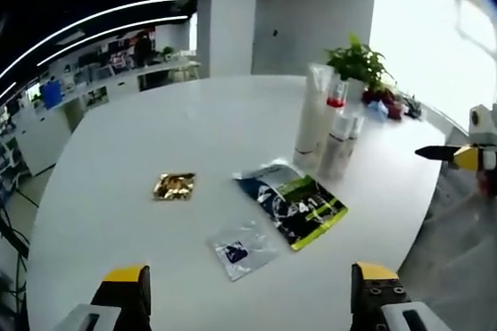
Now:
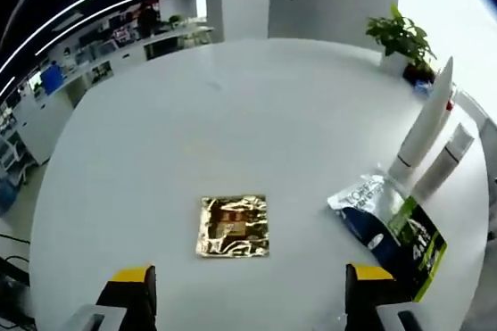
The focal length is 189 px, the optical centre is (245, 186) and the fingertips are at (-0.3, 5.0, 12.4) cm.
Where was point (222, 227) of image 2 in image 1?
[169, 187]
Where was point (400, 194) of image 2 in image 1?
[295, 172]
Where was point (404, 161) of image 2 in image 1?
[299, 150]
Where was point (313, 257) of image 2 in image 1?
[216, 202]
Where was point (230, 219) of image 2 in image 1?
[174, 183]
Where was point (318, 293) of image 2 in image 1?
[212, 217]
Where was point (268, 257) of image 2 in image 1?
[189, 200]
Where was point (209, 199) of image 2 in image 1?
[164, 174]
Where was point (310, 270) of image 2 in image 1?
[212, 208]
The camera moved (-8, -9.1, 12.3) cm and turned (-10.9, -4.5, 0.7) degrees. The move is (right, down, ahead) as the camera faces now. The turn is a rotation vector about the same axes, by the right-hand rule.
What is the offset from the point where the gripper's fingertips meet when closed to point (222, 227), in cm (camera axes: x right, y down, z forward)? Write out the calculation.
Match in image 1: (169, 187)
Lens distortion: small
Without the rotation = (169, 187) rotated by (10.9, 4.5, -0.7) degrees = (184, 152)
Shift in y = 152 − 227 = -75 px
Pixels from centre = 152 − 186 = -34 px
Depth = (focal length × move down − pixels from centre × move ahead) / shift = (189 × (-9.1) − (-34) × 12.3) / (-75) = (-1719.9 − (-418.2)) / (-75) = -1301.7 / (-75) = 17.4 cm
Right of the camera = (x − centre x) × depth / focal length = (222 − 245) × 17.4 / 189 = -2.1 cm
Down from the camera = (y − centre y) × depth / focal length = (227 − 186) × 17.4 / 189 = 3.8 cm
Offset = (right, down, depth) − fingertips = (-2.1, 3.8, 17.4) − (-0.3, 5.0, 12.4) = (-1.8, -1.2, 5.0) cm
Between the fingers? no
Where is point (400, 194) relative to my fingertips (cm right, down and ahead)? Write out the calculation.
Match in image 1: (295, 172)
Lens distortion: too large to triangulate
Estimated depth ≈ 17.9 cm
Right of the camera ≈ 19.5 cm
Down from the camera ≈ 0.9 cm
Offset = (right, down, depth) − fingertips = (19.5, 0.9, 17.9) − (-0.3, 5.0, 12.4) = (19.8, -4.1, 5.5) cm
Between the fingers? no
